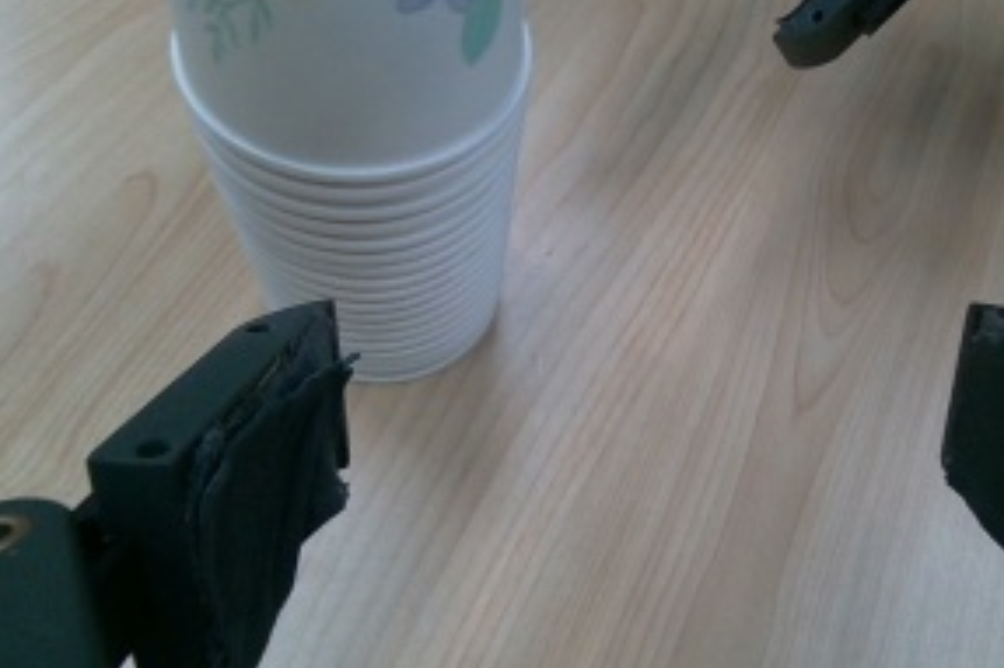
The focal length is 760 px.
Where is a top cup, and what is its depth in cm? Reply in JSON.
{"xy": [351, 50], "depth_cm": 12.1}
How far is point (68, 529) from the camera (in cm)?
6.4
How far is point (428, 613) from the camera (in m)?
0.196
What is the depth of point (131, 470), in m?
0.064
